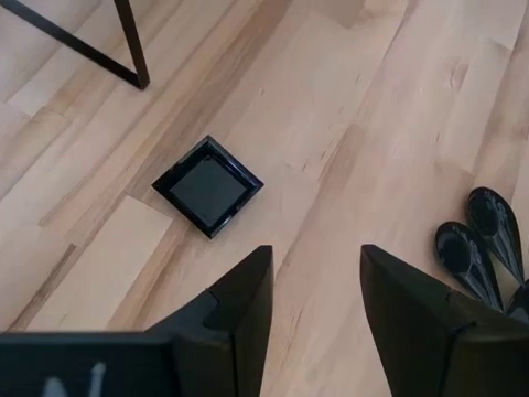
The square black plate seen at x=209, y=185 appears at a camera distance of 11.4 in.
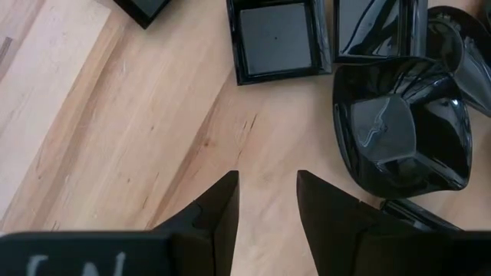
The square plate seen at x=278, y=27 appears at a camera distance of 6.5 in.
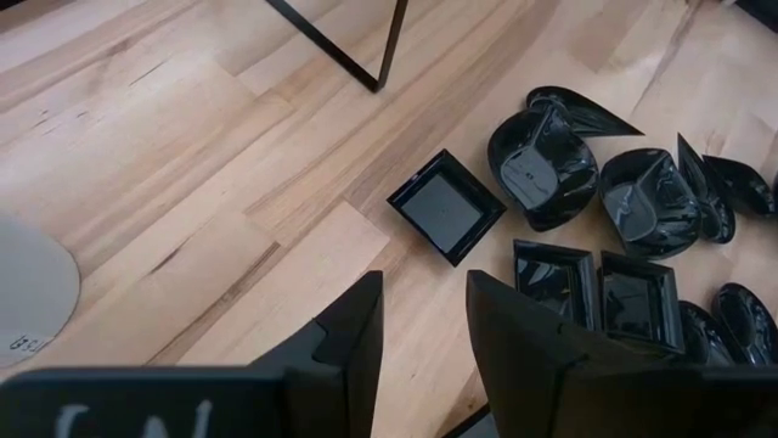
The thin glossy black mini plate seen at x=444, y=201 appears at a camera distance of 10.8 in.
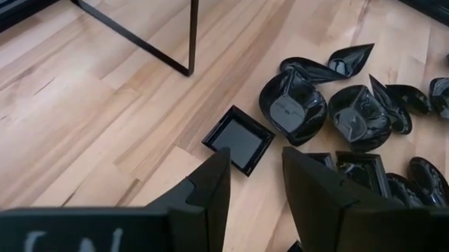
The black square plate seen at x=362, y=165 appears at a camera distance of 11.8 in.
